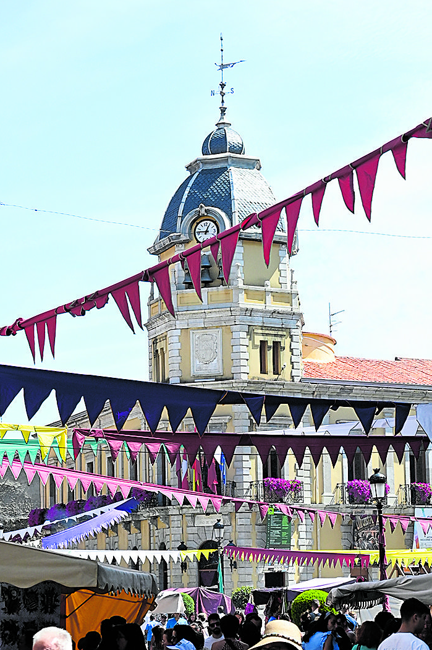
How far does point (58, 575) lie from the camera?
36.5ft

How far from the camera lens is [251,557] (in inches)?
2004

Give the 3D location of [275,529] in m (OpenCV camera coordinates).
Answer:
(3.16, 10.78, 74.75)

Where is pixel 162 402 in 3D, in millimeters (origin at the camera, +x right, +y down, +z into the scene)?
(-735, 1059, 19457)

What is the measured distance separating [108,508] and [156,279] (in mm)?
19016

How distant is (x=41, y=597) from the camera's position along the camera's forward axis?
14.0m

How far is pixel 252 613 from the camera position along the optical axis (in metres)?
33.7

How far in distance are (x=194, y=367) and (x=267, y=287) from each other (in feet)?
19.9

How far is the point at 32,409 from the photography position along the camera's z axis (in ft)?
61.7

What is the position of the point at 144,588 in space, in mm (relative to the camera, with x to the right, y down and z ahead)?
(-801, 2968, 15967)

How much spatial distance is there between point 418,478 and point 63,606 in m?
65.2

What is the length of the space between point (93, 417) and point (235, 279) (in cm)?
5962

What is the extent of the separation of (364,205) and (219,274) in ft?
7.44

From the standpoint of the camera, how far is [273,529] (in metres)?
74.8

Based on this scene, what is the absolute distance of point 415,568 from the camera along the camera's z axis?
183 ft

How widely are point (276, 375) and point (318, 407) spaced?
57.3 meters

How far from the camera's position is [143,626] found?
24.8 meters

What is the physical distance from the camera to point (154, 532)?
79448 millimetres
